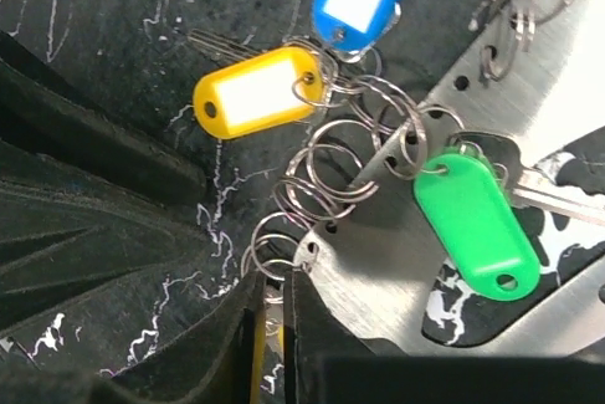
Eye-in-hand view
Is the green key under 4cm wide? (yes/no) yes
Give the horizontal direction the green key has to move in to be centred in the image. left
